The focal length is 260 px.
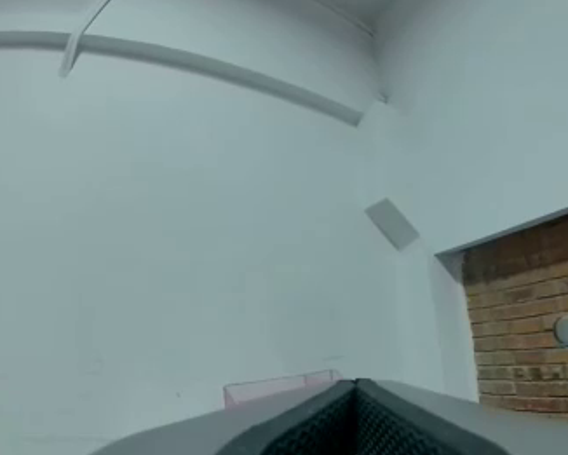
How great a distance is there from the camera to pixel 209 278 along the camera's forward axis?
744 millimetres

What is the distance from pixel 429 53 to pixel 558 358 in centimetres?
141.5

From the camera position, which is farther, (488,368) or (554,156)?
(488,368)

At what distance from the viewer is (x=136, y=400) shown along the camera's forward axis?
0.561 meters

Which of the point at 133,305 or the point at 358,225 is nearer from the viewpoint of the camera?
the point at 133,305

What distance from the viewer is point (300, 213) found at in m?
0.928

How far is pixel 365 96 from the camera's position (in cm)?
123.3

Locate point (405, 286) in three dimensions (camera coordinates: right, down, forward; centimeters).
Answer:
(47.6, 23.4, 94.4)

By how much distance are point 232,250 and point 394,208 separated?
0.597m

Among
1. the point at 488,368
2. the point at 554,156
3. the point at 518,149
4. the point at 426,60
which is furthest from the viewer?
the point at 426,60

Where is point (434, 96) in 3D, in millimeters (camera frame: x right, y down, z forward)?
(628, -605, 984)

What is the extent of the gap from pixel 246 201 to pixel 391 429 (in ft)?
2.739

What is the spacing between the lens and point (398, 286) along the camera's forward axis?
969 millimetres

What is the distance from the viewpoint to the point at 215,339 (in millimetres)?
685

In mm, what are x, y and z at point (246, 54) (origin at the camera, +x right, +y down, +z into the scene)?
(-181, -709, 1029)

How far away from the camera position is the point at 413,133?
1.075 meters

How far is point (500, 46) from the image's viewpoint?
692 millimetres

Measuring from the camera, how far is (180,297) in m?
0.699

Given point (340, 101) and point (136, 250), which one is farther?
point (340, 101)

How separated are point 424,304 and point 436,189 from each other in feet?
1.519

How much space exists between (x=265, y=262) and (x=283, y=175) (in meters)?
0.332

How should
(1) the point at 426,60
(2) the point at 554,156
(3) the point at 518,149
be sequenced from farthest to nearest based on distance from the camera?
1. (1) the point at 426,60
2. (3) the point at 518,149
3. (2) the point at 554,156

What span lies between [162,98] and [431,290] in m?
1.182
